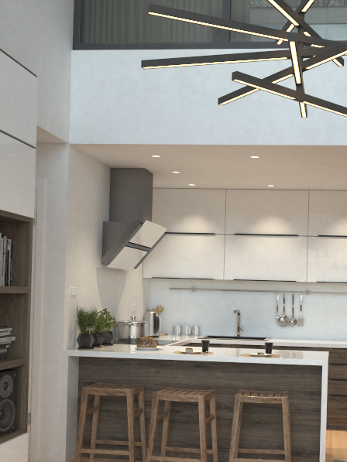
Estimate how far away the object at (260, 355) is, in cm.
516.8
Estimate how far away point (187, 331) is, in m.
7.372
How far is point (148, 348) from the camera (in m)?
5.454
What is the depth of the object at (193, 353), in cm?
525.1
